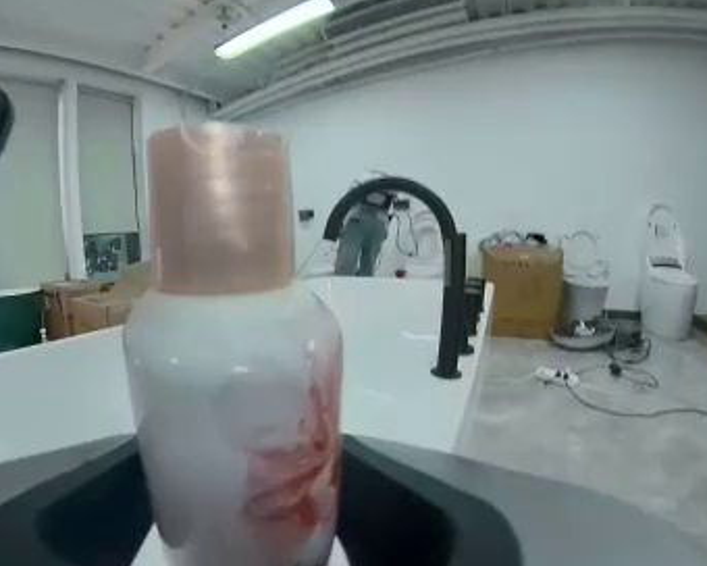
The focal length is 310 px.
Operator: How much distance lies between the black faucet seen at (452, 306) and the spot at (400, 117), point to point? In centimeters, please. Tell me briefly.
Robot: The distance from the black faucet seen at (452, 306) to the spot at (400, 117) is 330 centimetres.
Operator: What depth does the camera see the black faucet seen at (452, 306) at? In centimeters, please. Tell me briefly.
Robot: Looking through the camera, the black faucet seen at (452, 306) is about 48 centimetres away.
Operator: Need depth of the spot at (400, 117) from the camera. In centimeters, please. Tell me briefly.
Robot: From the viewpoint of this photo, the spot at (400, 117) is 325 centimetres away.
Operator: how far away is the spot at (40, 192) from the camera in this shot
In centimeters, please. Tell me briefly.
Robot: From where the picture was taken, the spot at (40, 192) is about 183 centimetres away.
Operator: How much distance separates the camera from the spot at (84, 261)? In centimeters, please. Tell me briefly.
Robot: The spot at (84, 261) appears at a camera distance of 222 centimetres.
